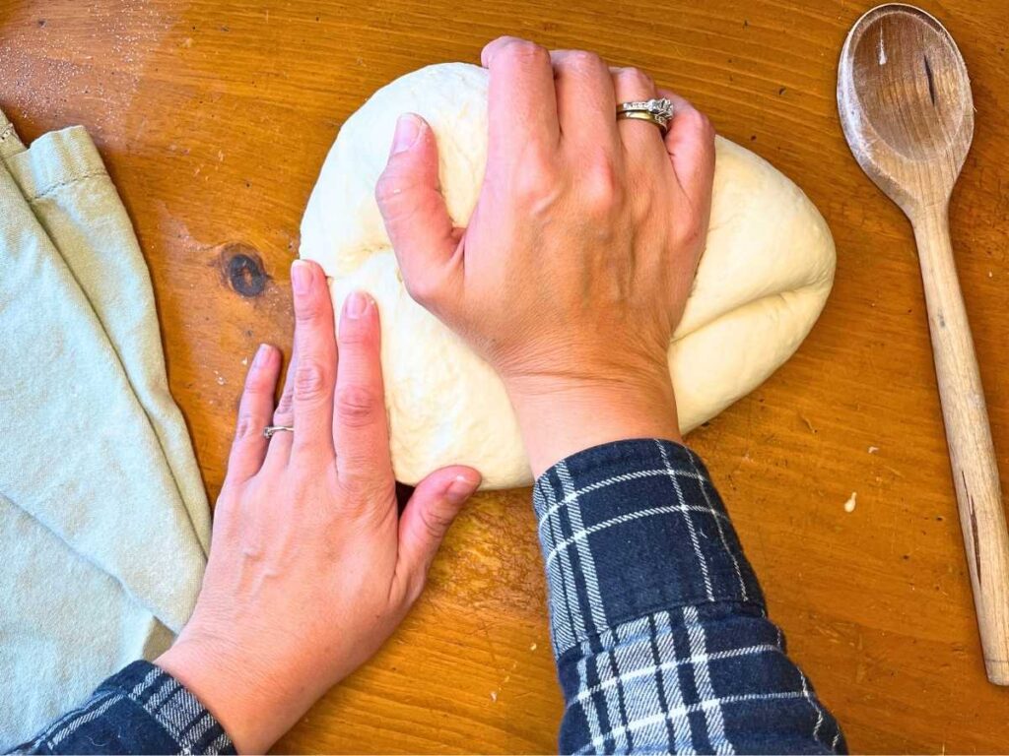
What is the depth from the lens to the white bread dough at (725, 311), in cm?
40.5
